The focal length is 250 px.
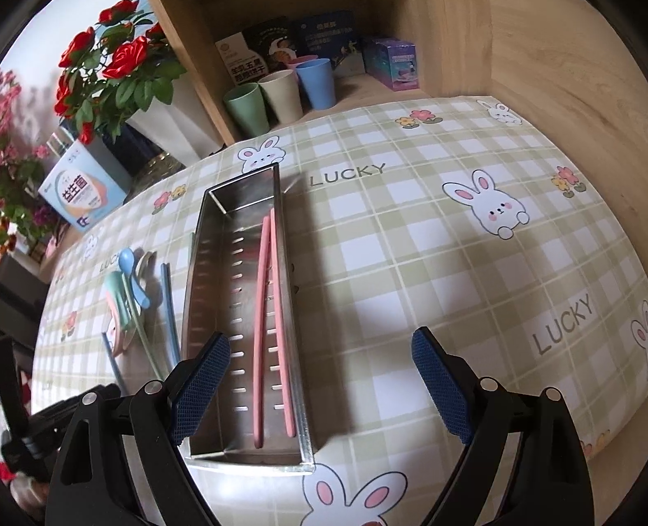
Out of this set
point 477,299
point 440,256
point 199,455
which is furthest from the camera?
point 440,256

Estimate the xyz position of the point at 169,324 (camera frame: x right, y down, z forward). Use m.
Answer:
(-0.161, 0.064, 0.226)

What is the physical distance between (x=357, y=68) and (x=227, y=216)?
57.0cm

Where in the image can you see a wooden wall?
[570,57]

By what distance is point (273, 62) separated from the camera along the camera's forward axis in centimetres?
44.1

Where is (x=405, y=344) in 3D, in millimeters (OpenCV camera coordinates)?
(60, 60, 174)

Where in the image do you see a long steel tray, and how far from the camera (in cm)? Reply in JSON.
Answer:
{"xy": [199, 250], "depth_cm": 22.7}

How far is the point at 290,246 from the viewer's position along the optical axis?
0.813ft

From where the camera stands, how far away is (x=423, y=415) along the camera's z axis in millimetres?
143

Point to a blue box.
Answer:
(82,193)

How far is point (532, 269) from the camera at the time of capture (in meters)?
0.174

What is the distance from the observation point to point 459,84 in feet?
1.154

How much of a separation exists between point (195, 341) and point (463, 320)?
0.698 ft

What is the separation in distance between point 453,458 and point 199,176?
1.610ft

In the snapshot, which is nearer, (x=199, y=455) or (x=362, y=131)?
(x=199, y=455)

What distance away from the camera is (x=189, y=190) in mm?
363

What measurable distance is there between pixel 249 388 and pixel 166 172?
552mm

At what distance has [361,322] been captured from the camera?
192 millimetres

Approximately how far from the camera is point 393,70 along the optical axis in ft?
1.342

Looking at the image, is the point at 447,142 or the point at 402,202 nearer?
the point at 402,202
